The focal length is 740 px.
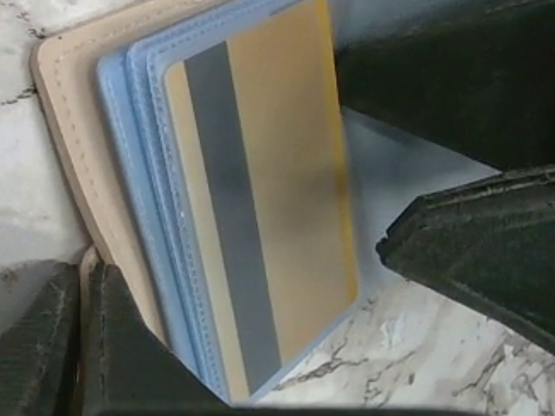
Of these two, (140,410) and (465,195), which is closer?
(140,410)

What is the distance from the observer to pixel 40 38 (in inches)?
5.21

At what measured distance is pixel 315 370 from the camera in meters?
0.224

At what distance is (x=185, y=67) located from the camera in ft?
0.473

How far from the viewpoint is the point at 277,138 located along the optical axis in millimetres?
171

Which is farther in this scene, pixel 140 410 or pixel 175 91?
pixel 175 91

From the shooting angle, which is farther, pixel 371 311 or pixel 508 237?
pixel 371 311

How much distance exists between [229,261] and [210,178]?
0.84 inches

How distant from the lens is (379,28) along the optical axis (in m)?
0.200

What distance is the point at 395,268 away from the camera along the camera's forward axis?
0.145 meters

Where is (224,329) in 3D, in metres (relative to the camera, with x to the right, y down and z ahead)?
(-0.013, 0.028, 0.170)

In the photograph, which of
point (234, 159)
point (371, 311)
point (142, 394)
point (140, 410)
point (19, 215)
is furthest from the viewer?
point (371, 311)

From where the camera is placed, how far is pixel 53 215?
143mm

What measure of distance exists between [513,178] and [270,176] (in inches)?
2.04

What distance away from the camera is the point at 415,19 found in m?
0.210

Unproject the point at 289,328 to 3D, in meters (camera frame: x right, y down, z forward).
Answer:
(0.002, 0.030, 0.190)

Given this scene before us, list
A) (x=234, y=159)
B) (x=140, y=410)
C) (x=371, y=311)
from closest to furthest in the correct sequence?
1. (x=140, y=410)
2. (x=234, y=159)
3. (x=371, y=311)

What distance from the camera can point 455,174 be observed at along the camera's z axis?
0.254 metres

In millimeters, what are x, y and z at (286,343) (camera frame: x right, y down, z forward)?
(1, 34, 190)

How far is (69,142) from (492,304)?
86 mm

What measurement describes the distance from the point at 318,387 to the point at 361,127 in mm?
79

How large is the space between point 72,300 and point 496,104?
0.431ft
